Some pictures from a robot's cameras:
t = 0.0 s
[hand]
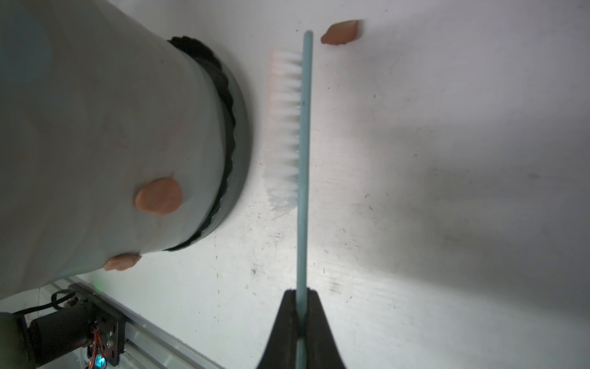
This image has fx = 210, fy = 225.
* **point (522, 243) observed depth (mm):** 119
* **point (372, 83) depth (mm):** 156
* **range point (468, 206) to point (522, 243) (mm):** 31
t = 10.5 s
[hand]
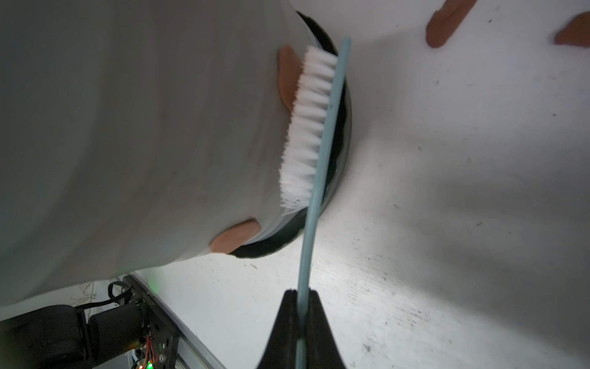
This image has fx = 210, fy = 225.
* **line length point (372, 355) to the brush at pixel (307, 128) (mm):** 156
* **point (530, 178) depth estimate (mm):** 110
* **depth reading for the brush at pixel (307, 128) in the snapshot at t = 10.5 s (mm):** 91
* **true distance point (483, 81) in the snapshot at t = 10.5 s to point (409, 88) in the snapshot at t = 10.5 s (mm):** 39
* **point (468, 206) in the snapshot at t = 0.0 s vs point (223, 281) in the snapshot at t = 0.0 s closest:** point (468, 206) in the snapshot at t = 0.0 s
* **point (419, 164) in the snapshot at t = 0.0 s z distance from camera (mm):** 142
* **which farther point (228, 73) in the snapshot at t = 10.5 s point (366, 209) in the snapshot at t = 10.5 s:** point (366, 209) in the snapshot at t = 10.5 s
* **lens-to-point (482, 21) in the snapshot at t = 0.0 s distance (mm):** 128
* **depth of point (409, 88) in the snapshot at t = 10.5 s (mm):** 145
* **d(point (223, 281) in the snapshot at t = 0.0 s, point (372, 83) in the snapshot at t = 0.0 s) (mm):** 226
